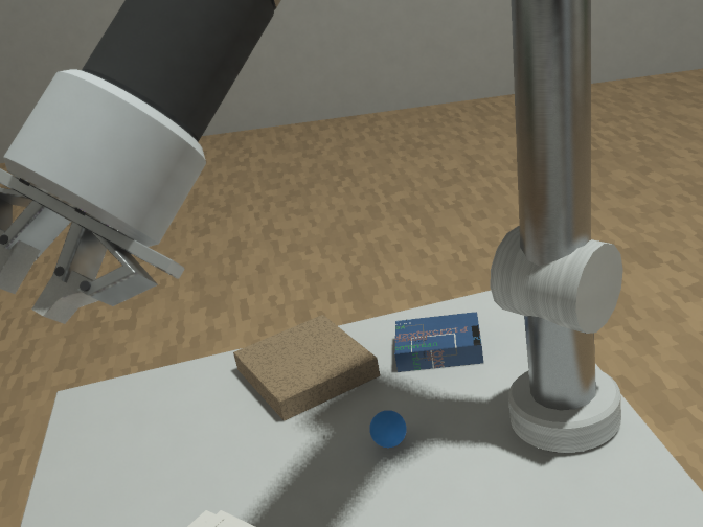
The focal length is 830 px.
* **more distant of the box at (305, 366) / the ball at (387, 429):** box
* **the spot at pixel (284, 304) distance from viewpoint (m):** 2.508
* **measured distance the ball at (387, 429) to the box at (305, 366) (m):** 0.158
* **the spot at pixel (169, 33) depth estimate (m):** 0.369
